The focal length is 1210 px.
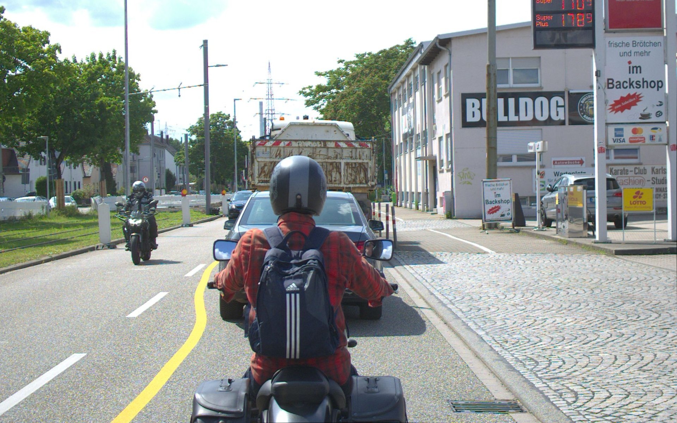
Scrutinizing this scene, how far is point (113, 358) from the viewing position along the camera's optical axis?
35.7 ft

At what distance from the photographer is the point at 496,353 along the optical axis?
36.1ft

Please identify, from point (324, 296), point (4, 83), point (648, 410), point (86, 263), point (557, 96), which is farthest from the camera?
point (4, 83)

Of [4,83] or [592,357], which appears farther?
[4,83]

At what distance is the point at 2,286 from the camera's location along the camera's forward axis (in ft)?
63.8

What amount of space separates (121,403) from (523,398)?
115 inches

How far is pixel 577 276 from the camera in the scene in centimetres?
1839

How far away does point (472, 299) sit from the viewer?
16.1 meters

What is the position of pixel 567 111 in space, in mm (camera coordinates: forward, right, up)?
(49589, 9487, 3900)

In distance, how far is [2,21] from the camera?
59.2 meters

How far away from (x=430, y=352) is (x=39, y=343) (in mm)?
3941

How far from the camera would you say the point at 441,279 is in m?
19.1

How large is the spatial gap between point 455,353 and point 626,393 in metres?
2.74

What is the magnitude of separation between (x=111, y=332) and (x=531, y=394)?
5386 millimetres

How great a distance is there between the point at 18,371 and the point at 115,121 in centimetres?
6566

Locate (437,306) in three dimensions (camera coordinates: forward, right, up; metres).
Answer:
(15.56, 1.31, -1.27)

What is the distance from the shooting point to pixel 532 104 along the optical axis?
4960 centimetres

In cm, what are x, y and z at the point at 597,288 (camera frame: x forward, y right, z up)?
(1659, 358, -111)

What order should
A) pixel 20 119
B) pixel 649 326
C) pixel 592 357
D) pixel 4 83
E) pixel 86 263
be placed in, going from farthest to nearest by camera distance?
pixel 20 119 > pixel 4 83 > pixel 86 263 > pixel 649 326 > pixel 592 357

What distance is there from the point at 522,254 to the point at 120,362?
47.8ft

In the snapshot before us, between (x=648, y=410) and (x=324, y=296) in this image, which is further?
(x=648, y=410)

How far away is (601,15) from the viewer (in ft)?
83.5
